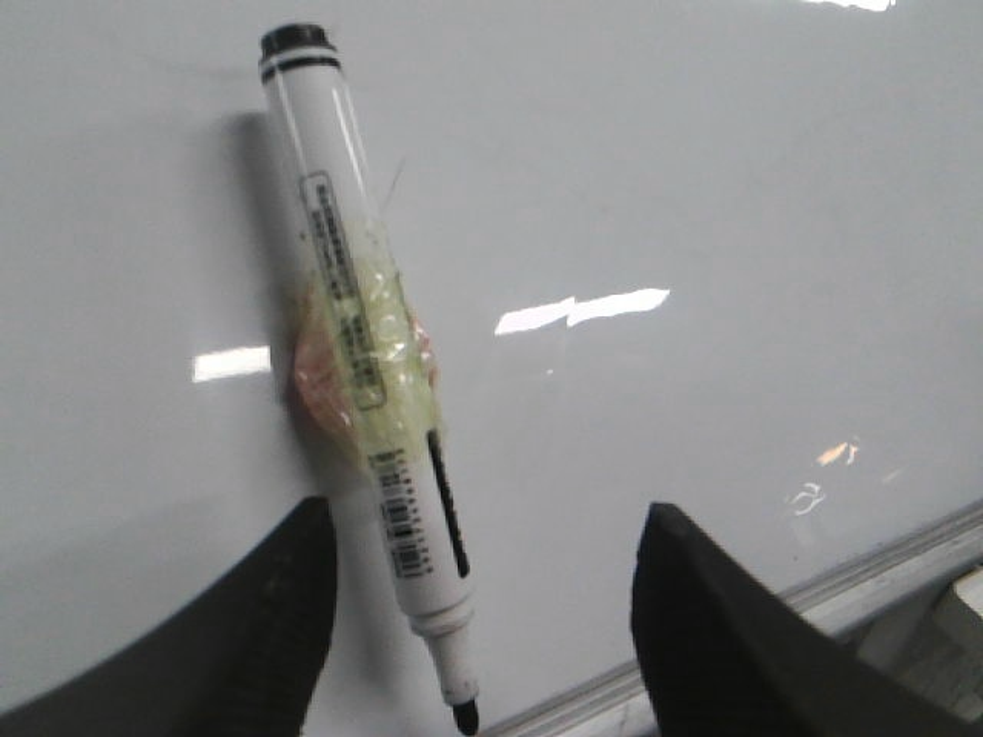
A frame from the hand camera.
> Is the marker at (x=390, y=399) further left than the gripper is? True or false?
True
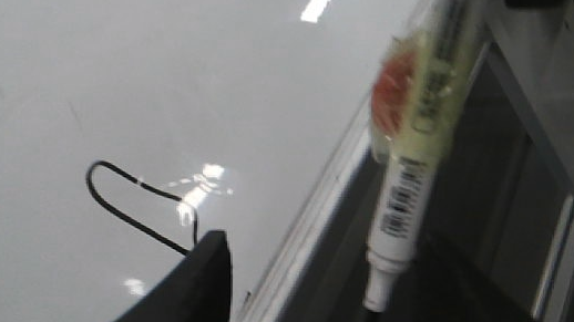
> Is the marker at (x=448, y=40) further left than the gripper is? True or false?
False
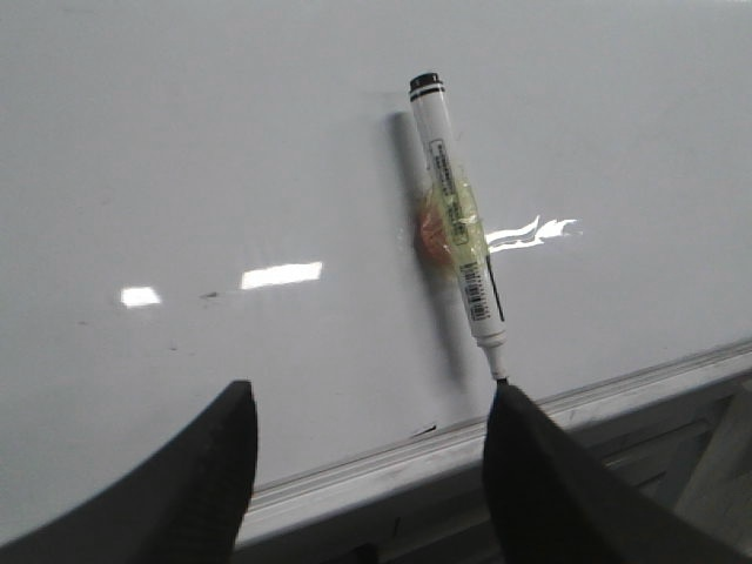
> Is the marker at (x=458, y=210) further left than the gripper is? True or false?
False
